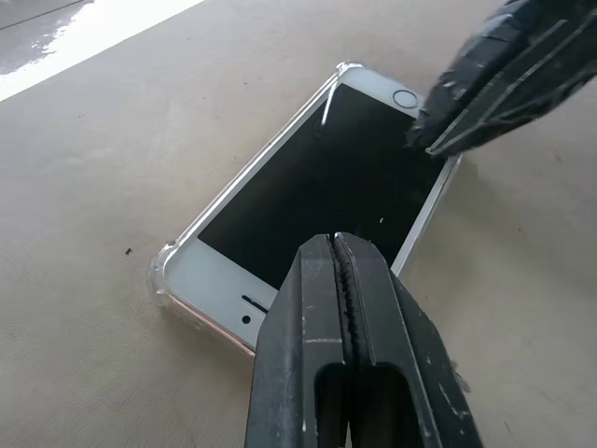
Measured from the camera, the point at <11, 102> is 122 mm away.
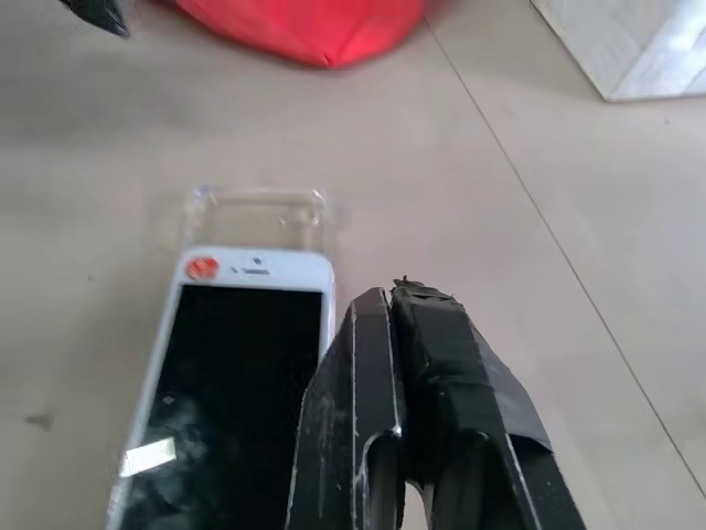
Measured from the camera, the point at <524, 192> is 198 mm away.
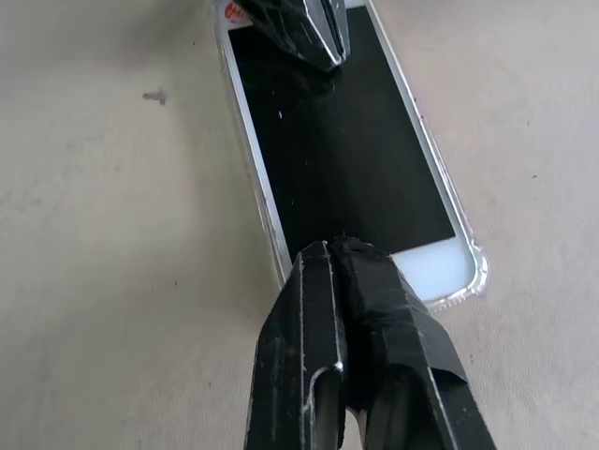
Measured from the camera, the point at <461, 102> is 140 mm away.
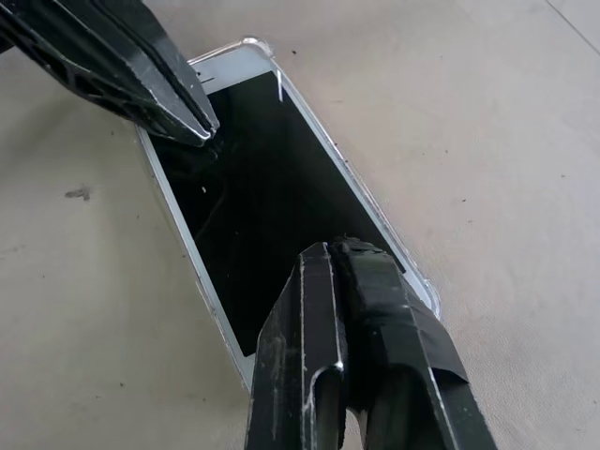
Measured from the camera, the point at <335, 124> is 130 mm away.
